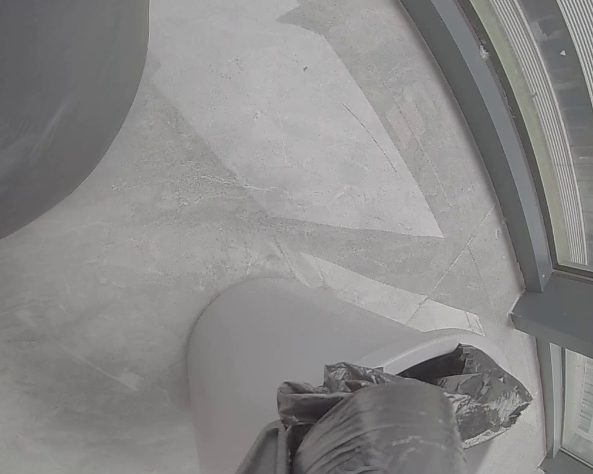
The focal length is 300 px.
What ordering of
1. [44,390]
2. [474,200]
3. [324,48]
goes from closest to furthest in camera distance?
1. [44,390]
2. [324,48]
3. [474,200]

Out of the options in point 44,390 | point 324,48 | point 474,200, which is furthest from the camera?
point 474,200

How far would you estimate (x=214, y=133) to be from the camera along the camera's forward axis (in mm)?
300

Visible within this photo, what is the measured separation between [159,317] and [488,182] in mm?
557

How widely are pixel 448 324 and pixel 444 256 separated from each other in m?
0.13

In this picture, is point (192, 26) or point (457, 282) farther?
point (457, 282)

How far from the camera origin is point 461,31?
377 mm

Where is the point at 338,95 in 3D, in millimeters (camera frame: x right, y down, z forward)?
(50, -172, 354)

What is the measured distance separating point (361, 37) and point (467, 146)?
9.74 inches

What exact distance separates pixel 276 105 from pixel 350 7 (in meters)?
0.18

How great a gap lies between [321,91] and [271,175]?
0.12 meters

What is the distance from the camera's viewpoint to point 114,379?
27.7 cm

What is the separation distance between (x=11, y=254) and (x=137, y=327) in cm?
14.8

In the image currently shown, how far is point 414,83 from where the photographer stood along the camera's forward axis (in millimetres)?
400

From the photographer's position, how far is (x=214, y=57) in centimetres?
29.0

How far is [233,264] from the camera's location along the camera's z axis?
32.4cm

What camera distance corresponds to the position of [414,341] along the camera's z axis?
11.6cm

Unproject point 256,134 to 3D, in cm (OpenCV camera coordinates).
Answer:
(-4.2, -11.0, 31.9)

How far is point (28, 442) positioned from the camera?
231mm

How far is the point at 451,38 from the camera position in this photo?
374 millimetres

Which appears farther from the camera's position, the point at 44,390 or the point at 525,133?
the point at 525,133

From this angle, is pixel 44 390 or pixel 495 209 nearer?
pixel 44 390

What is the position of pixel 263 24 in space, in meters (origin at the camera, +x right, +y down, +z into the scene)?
(-0.036, -0.240, 0.305)
